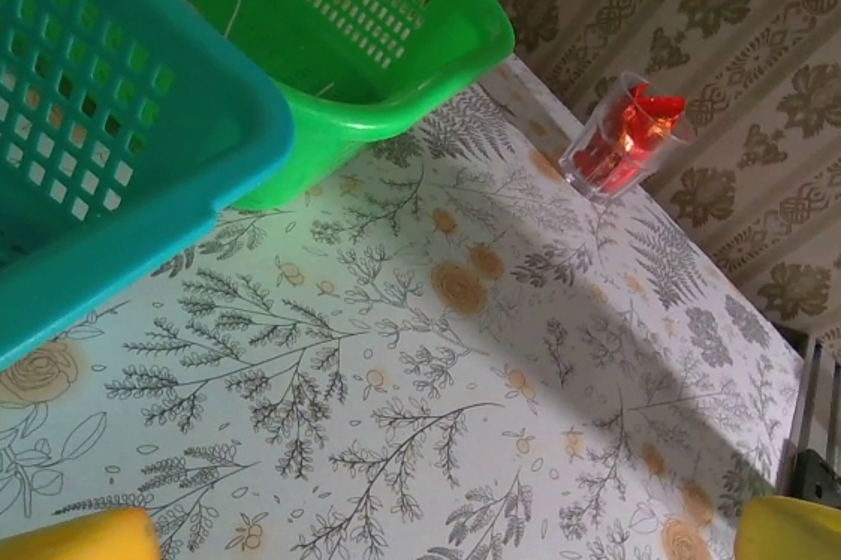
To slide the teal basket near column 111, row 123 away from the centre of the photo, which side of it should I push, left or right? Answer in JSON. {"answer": "right"}
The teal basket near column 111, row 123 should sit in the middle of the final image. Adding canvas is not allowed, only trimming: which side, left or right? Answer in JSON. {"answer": "right"}
